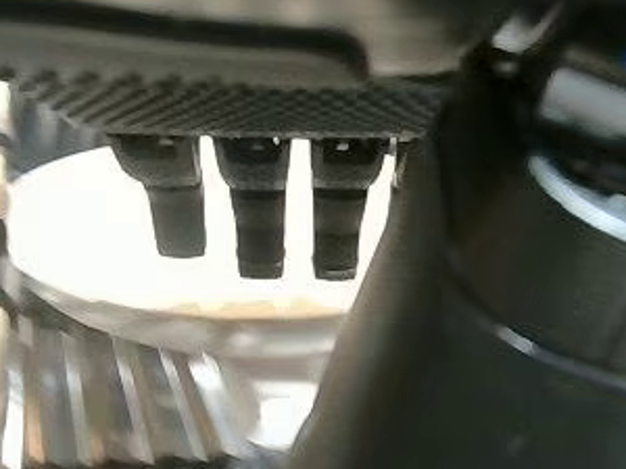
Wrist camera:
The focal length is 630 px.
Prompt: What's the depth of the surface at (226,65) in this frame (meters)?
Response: 0.06 m from the camera.

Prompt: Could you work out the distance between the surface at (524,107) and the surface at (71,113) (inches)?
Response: Straight line: 2 in.

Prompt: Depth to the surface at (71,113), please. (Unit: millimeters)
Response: The depth is 79 mm.

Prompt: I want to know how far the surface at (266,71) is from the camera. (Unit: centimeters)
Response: 7 cm from the camera.

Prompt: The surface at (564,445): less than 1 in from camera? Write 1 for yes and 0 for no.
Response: 0

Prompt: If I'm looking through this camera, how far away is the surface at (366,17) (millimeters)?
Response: Roughly 56 mm from the viewpoint.

